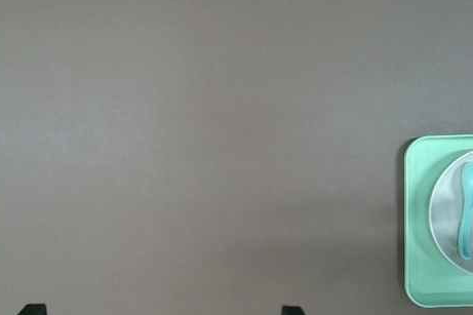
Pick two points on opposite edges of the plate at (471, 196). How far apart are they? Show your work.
True size ≈ 18.8 cm
Edge pixels: (471, 151), (471, 272)
Apparent size = 272 - 151 = 121 px
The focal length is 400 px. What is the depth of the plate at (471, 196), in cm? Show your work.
Distance from the camera = focal length * true size / apparent size = 400 * 18.8 / 121 = 62.1 cm
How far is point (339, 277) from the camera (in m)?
0.63
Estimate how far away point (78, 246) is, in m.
0.63
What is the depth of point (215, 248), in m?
0.63
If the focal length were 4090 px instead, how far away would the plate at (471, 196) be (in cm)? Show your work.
Distance from the camera = focal length * true size / apparent size = 4090 * 18.8 / 121 = 635.5 cm
